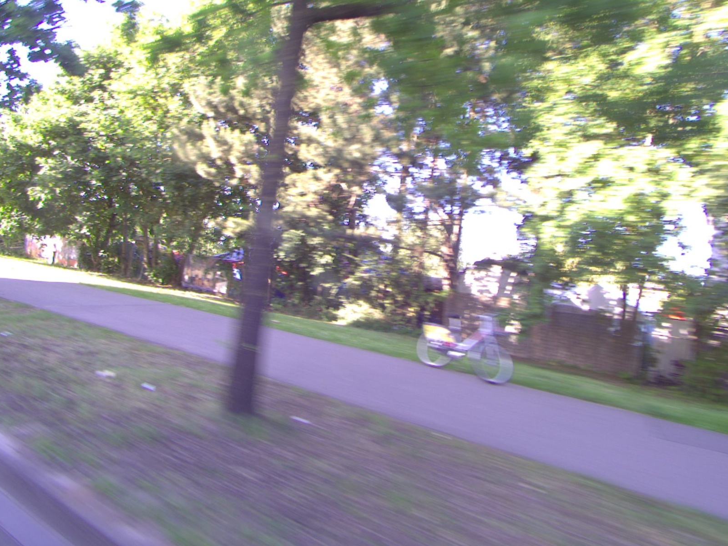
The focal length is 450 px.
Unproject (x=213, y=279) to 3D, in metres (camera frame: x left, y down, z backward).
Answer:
(7.57, 0.31, -22.90)

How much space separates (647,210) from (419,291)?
9271 millimetres

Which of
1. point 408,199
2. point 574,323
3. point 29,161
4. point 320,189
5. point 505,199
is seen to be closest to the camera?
point 505,199

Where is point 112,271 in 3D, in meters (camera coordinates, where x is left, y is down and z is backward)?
(15.87, -0.05, -28.85)

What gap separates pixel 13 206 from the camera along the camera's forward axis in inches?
1011

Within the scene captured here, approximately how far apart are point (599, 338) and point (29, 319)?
13797 millimetres

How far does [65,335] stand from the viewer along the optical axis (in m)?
6.75

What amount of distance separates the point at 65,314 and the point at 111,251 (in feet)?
72.6

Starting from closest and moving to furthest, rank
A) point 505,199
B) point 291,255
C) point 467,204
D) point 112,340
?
point 112,340 < point 505,199 < point 467,204 < point 291,255

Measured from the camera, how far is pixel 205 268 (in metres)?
23.1

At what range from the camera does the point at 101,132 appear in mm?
20235

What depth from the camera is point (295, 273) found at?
66.2 feet

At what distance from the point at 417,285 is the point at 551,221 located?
21.4ft

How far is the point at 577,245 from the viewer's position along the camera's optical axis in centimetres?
914

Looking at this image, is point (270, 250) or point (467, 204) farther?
point (467, 204)

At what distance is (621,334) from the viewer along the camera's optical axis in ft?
42.1

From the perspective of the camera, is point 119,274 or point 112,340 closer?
point 112,340

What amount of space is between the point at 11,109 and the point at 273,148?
11.2 meters

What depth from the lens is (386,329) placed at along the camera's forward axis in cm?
1630

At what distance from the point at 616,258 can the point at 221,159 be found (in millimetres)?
13263

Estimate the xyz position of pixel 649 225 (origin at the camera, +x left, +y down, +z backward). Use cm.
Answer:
(-617, -99, -954)

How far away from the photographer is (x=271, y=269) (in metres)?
3.79

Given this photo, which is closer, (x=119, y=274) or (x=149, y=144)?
(x=149, y=144)
